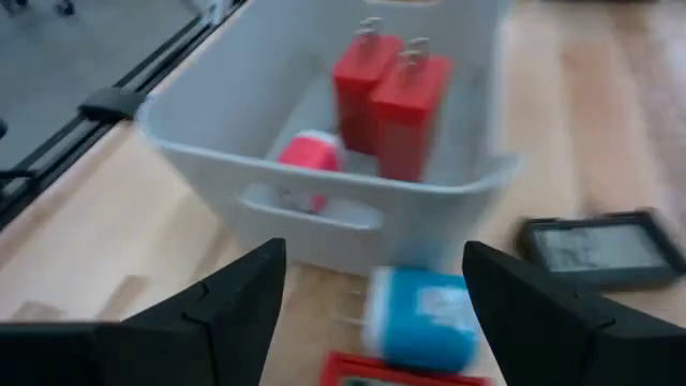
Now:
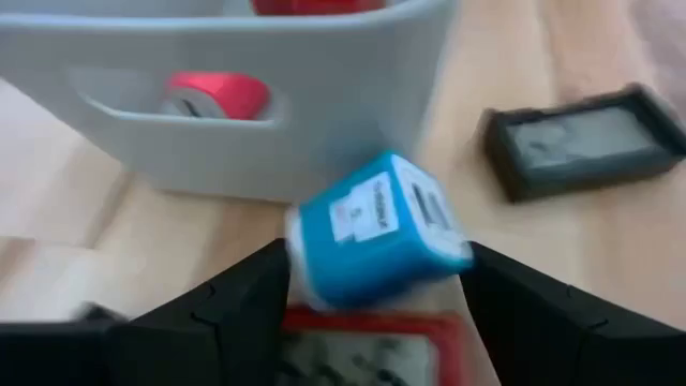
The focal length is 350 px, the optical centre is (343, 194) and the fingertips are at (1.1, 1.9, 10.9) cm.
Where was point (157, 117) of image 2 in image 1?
[284, 212]
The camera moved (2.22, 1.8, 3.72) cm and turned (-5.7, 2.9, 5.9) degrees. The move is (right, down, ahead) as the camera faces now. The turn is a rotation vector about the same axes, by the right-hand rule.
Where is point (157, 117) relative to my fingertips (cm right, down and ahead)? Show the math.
Match in image 1: (284, 212)
Lens distortion: small
Without the rotation = (284, 212) rotated by (5.7, -2.9, -5.9) degrees = (266, 184)
Shift in x = 266 - 157 = 109 px
Pixels from centre = 266 - 343 = -77 px
Depth = (focal length * move right - pixels from centre * move ahead) / shift = (350 * 2.22 - (-77) * 3.72) / 109 = (777 - (-286.44)) / 109 = 1063.44 / 109 = 9.8 cm
Right of the camera = (x - centre x) * depth / focal length = (157 - 343) * 9.8 / 350 = -5.2 cm
Down from the camera = (y - centre y) * depth / focal length = (117 - 194) * 9.8 / 350 = -2.2 cm
From the fingertips = (right, down, depth) - fingertips = (-5.2, -2.2, 9.8) - (1.1, 1.9, 10.9) = (-6.3, -4.1, -1.1) cm
If I closed now, would that point be between the fingertips? no
